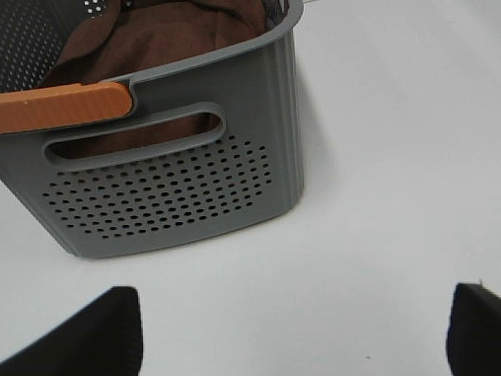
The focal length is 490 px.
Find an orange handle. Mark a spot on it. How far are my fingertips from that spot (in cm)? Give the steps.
Where the fingertips would meet: pixel (293, 319), depth ≈ 12.1 cm
Orange handle: pixel (54, 107), depth ≈ 28.6 cm
Ahead = object depth - fingertip depth = 28.6 - 12.1 = 16.5 cm
Right of the fingertips ≈ -13.9 cm
Down from the fingertips ≈ -8.1 cm
Distance = √(ahead² + right² + down²) = √(16.5² + (-13.9)² + (-8.1)²) = 23.0 cm
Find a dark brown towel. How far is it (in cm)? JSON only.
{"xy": [168, 36], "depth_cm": 44.6}
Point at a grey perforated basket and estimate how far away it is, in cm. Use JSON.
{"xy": [178, 188], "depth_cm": 37.5}
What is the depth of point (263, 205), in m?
0.42
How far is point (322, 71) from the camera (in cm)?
59.1
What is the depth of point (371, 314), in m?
0.38
